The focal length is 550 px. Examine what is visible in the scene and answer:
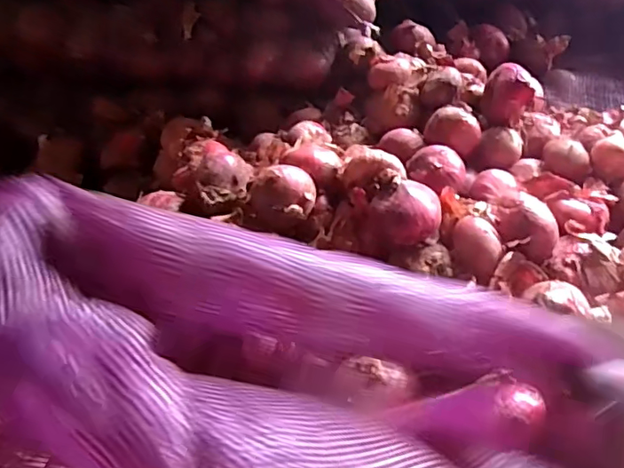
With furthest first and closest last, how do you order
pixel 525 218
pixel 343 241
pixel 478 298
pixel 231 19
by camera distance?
pixel 231 19 → pixel 343 241 → pixel 525 218 → pixel 478 298

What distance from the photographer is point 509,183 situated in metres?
0.787

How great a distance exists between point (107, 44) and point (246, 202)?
1.380ft

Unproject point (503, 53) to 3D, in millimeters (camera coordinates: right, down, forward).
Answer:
(391, -367, 1046)

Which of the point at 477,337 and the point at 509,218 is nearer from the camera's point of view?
the point at 477,337

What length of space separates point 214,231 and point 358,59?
0.652m

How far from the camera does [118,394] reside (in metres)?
0.297

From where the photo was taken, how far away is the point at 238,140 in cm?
97.6

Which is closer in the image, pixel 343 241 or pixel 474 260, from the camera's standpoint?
pixel 474 260

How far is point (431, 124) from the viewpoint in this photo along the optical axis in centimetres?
85.0

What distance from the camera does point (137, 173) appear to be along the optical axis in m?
0.972

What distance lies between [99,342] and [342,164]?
21.26 inches

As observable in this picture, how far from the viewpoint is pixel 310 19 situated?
0.934 meters

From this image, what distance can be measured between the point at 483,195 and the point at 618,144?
0.246 metres

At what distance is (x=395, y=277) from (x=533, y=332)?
0.336 ft

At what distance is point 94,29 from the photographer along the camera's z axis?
0.934 metres

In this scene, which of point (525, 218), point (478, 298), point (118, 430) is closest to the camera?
point (118, 430)

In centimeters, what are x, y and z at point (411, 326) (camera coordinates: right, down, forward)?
(6.8, 6.1, 37.3)

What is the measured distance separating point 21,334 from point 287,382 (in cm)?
45.6

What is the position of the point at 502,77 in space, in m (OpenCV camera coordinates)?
(0.313, -0.255, 0.845)

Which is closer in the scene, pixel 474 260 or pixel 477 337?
pixel 477 337

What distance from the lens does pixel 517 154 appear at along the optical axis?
2.719 ft

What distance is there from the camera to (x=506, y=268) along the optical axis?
0.683m
